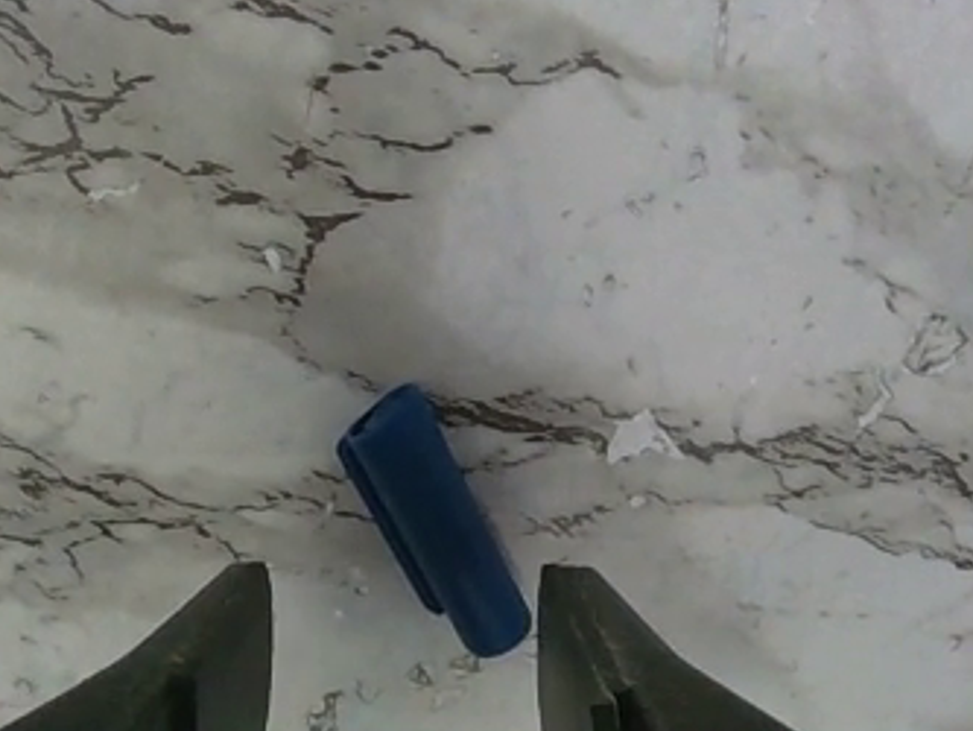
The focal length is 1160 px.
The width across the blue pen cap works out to 1.3 centimetres.
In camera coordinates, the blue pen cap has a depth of 15.4 centimetres.
